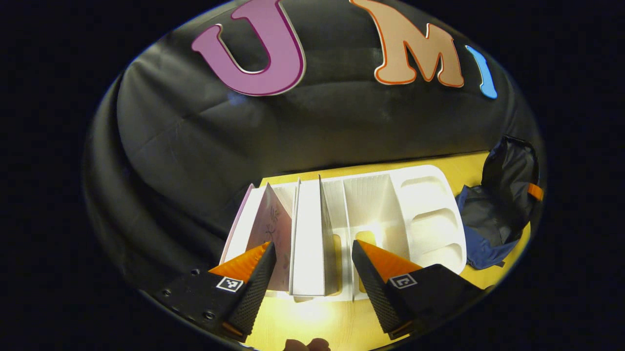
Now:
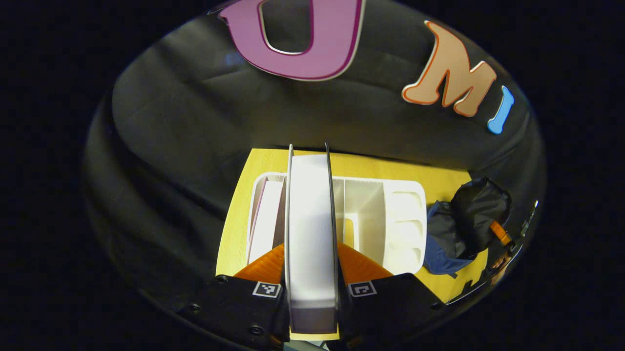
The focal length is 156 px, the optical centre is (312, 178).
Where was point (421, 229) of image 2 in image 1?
[454, 220]
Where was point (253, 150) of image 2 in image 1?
[263, 179]
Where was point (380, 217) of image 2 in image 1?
[397, 216]
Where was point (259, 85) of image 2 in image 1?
[248, 110]
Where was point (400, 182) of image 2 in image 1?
[410, 169]
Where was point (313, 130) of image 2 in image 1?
[312, 145]
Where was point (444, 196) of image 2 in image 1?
[473, 181]
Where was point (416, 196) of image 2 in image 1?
[435, 182]
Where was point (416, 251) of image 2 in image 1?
[455, 248]
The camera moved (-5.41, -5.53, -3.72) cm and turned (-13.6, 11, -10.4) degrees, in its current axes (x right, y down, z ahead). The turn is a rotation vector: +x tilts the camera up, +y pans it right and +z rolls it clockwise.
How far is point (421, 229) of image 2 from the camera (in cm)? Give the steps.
Match in image 1: (454, 220)
Lens distortion: too large to triangulate
Depth by eye ≈ 23.9 cm
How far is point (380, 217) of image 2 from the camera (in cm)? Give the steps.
Match in image 1: (397, 216)
Lens distortion: too large to triangulate
Depth by eye ≈ 27.8 cm
